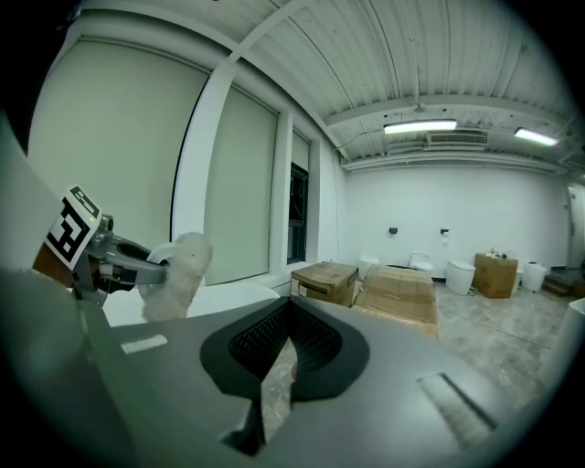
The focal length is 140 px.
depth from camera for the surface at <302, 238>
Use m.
It's roughly 2.213 m from the lens.

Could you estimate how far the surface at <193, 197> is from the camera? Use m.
It's roughly 0.802 m from the lens.

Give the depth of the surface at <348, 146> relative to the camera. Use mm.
2470 mm from the camera.

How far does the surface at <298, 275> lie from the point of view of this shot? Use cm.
124.5 cm, roughly.

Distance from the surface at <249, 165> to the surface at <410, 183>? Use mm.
About 2987 mm, straight-line.

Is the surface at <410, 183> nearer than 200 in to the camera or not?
Yep

